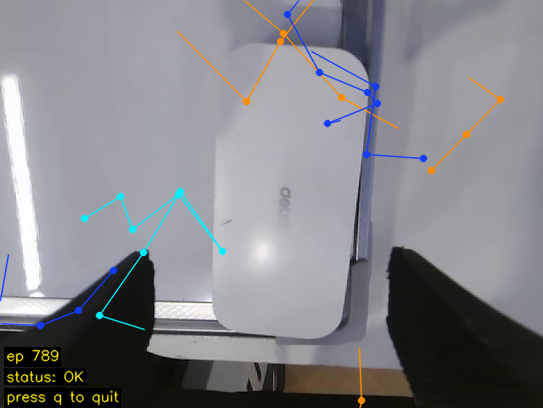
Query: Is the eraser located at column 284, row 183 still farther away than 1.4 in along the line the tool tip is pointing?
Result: Yes
